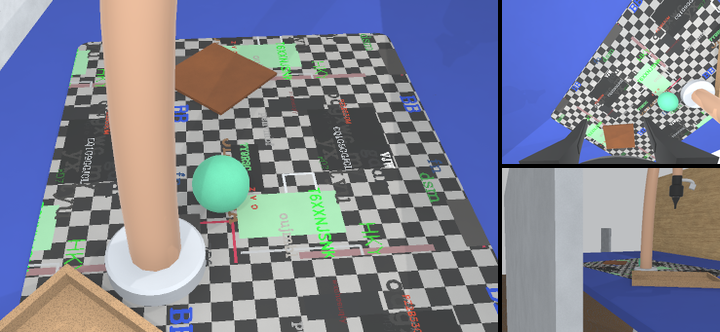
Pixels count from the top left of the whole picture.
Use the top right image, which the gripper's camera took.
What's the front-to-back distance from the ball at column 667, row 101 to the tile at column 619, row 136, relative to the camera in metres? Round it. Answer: 0.11
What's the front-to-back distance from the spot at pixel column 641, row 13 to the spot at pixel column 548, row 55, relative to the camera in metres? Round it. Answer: 0.05
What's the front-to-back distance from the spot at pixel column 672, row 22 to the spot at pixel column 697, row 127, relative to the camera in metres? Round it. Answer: 0.11
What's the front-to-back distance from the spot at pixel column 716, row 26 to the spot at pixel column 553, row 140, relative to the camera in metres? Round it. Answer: 0.17
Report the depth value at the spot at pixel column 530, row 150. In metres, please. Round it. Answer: 0.50
